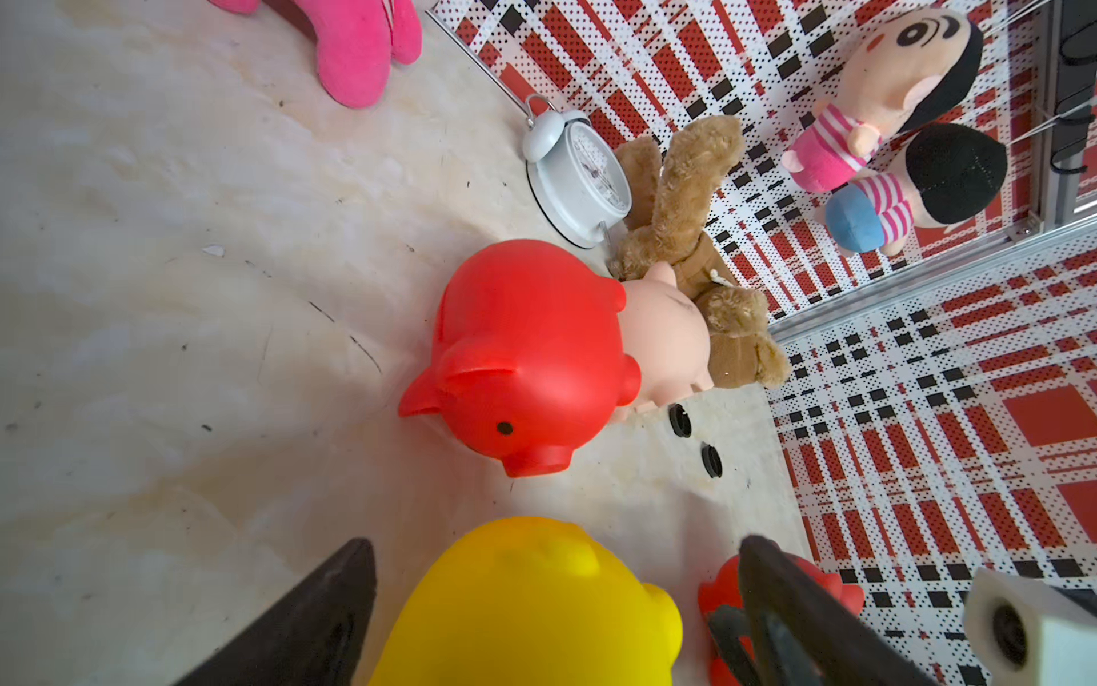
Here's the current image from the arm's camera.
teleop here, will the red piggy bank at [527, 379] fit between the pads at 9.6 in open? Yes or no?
Yes
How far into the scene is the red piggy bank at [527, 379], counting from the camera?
About 6.6 in
